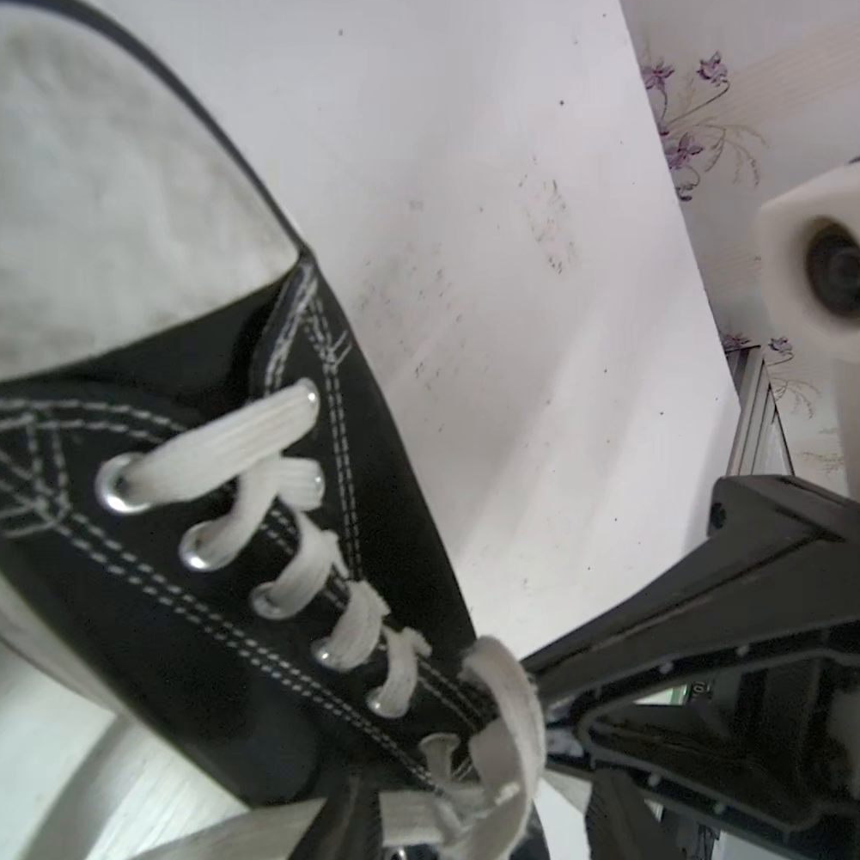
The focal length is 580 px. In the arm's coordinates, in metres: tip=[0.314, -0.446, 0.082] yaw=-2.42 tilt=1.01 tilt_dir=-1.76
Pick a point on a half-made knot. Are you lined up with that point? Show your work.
Half-made knot: pixel (501, 771)
Spot straight below the gripper: (329, 740)
Gap right in the image ≈ 0.024 m
Gap up in the image ≈ -0.006 m
Image right, in the arm's axes = (cos(yaw), sin(yaw)) = (cos(-2.42), sin(-2.42)) = (-0.751, -0.661)
Image up, in the arm's axes = (-sin(yaw), cos(yaw)) = (0.661, -0.751)
Move = gap right × image right + gap up × image up = 0.024 × (-0.751, -0.661) + (-0.006) × (0.661, -0.751) = (-0.022, -0.011) m
New position = tip + move = (0.314, -0.446) + (-0.022, -0.011) = (0.292, -0.457) m
Length of the move = √((-0.022)² + (-0.011)²) = 0.025 m
Lined up (within 0.02 m)? 0.025 ≥ 0.02, so no
